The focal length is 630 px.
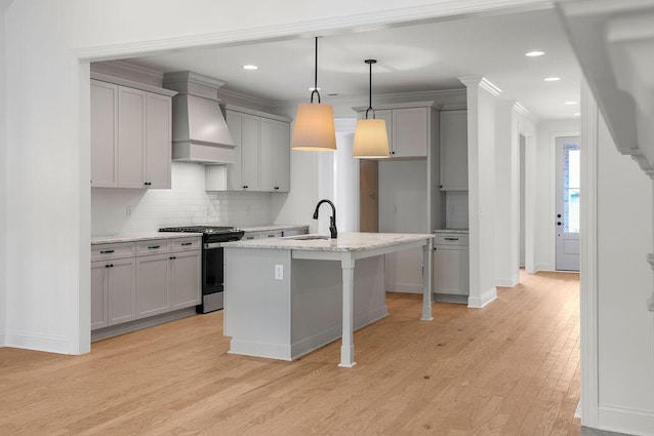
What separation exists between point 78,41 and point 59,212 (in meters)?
1.34

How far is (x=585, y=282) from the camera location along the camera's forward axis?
324 centimetres

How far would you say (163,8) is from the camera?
4559 mm

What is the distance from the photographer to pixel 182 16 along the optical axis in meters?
4.48

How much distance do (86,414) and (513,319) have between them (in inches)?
174

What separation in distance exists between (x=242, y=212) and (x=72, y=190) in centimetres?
364

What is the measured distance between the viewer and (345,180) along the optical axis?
31.7 feet

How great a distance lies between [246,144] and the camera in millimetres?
7945

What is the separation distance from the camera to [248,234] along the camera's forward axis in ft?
24.6

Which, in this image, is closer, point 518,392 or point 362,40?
point 518,392

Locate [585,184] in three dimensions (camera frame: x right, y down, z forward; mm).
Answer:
(1336, -175, 3244)

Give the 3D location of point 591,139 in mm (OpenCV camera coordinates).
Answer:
(1353, -403, 3209)

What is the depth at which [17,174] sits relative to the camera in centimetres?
511

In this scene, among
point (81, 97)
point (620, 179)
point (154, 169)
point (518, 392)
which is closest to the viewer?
point (620, 179)

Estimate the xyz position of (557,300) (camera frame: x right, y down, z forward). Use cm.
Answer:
(284, 101, 776)

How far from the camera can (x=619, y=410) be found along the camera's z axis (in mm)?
3184

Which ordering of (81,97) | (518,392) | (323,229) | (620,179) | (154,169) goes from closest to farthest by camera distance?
(620,179) → (518,392) → (81,97) → (154,169) → (323,229)

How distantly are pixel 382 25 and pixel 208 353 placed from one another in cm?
281

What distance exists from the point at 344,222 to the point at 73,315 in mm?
5451

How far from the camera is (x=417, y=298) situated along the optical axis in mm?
7887

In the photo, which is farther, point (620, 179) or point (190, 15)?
point (190, 15)

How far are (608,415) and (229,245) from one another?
9.53 ft

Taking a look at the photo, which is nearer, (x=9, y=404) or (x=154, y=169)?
(x=9, y=404)
